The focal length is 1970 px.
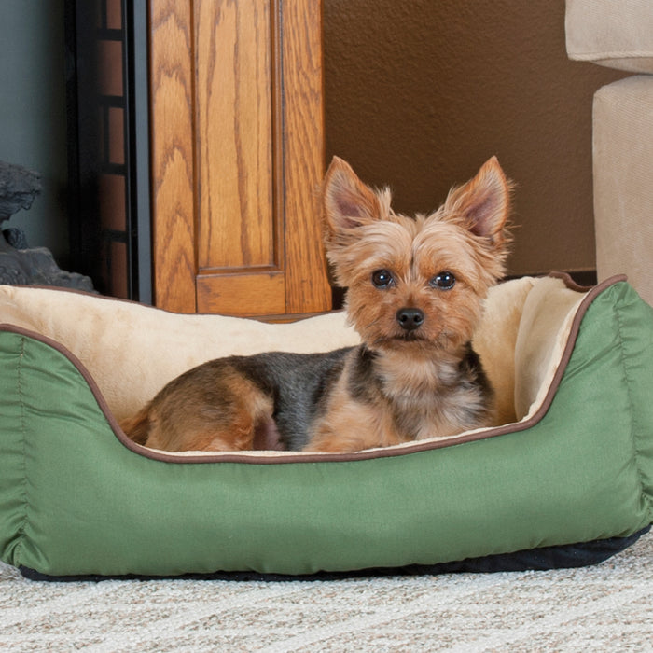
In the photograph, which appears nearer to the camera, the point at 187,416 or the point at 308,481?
the point at 308,481

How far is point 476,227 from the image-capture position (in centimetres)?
403

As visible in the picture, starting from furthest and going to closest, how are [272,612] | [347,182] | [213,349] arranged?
1. [213,349]
2. [347,182]
3. [272,612]

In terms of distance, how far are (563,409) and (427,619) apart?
53 centimetres

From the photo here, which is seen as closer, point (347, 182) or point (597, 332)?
point (597, 332)

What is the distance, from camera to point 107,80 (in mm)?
5857

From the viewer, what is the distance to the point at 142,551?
300 cm

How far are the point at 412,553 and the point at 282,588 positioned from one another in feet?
0.69

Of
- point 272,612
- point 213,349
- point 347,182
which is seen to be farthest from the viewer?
point 213,349

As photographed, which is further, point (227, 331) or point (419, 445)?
point (227, 331)

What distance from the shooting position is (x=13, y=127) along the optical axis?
6.34 meters

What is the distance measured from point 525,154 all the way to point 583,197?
1.46 ft

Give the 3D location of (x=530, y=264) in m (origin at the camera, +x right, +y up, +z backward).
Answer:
(0.97, 0.30, -9.44)

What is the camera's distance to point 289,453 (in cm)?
311

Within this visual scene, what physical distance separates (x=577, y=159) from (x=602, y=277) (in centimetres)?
438

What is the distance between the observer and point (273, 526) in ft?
9.66

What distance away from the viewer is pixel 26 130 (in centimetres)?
635

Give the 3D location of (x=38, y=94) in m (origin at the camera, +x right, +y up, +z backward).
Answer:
(-0.93, 0.75, -6.37)

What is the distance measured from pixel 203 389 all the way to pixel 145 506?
1.16 m

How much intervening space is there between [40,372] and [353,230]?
108 centimetres

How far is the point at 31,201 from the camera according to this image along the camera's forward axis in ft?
18.9

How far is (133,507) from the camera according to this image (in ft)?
9.78

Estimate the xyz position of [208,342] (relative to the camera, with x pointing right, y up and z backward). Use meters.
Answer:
(-0.30, -0.04, -4.95)
